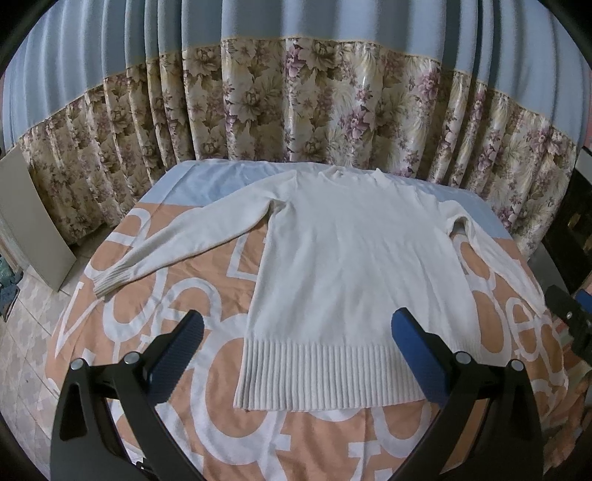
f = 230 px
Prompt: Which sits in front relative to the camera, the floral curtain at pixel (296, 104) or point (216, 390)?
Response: Point (216, 390).

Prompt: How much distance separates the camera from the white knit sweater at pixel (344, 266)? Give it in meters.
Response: ~0.354 m.

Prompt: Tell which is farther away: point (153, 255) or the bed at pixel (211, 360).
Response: Point (153, 255).

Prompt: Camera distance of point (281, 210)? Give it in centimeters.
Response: ~44.8 cm.

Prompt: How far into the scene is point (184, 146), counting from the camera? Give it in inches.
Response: ~30.3 in.

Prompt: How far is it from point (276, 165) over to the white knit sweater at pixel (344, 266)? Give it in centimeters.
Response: ~38.0 cm.

